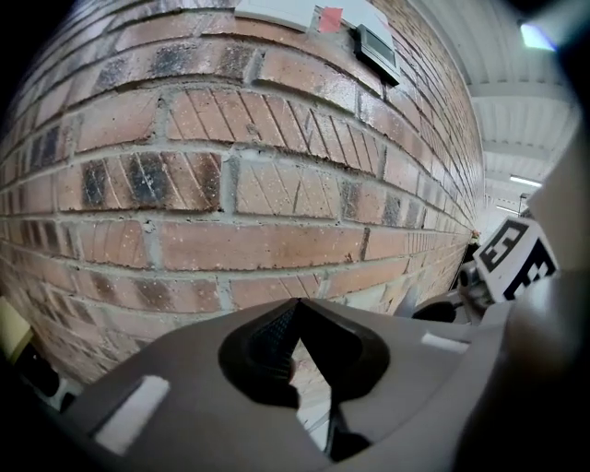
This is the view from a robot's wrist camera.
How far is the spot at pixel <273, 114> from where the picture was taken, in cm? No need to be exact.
10 centimetres from the camera.

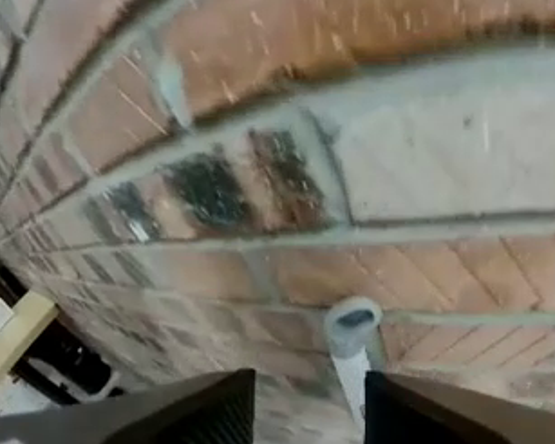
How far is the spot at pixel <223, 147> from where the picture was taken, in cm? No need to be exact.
12 centimetres from the camera.

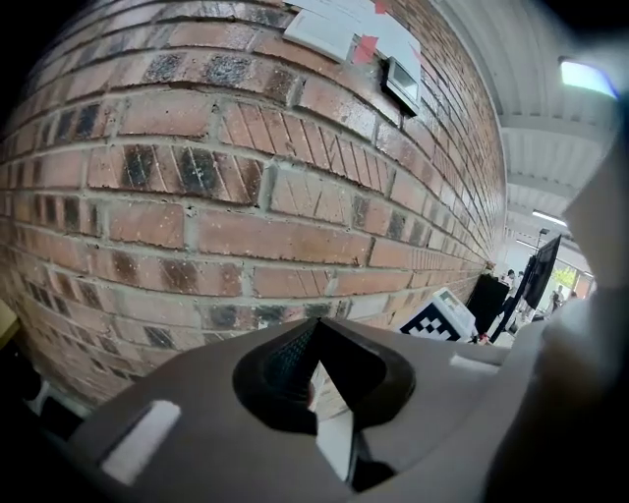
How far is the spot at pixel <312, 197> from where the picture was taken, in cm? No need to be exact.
18 centimetres from the camera.

